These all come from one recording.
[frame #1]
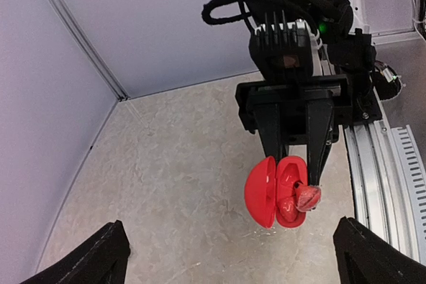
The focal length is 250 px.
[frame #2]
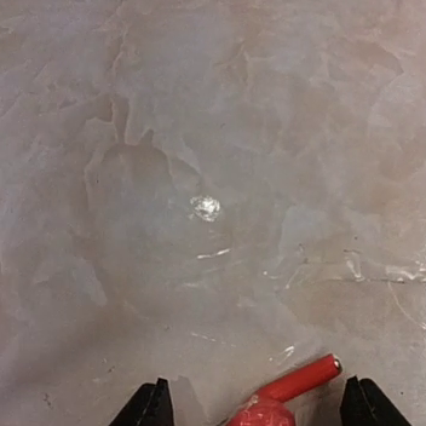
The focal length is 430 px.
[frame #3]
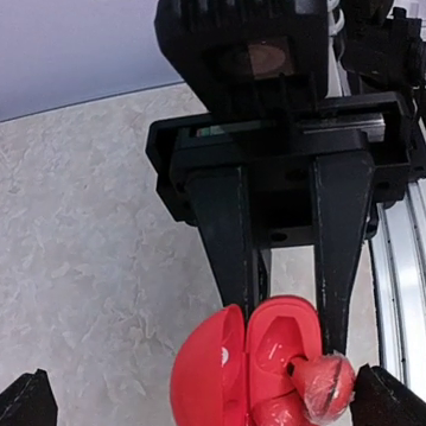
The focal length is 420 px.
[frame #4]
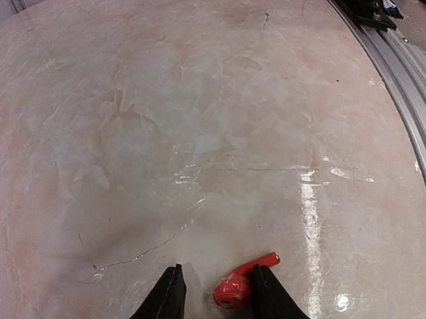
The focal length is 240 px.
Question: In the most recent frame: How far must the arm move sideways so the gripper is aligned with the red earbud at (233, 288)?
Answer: Compared with the fingertips, the red earbud at (233, 288) sits off to the side by 0.3 in right.

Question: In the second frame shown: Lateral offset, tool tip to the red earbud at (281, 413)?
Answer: For the fingers to line up with the red earbud at (281, 413), the hand should shift 0.2 in right.

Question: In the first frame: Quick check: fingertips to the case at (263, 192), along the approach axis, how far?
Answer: For the fingertips to be even with the case at (263, 192), the arm must advance 1.9 in.

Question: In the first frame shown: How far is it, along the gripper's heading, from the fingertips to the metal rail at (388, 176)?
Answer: Looking down the gripper's axis, the fingertips are behind the metal rail at (388, 176) by 7.8 in.

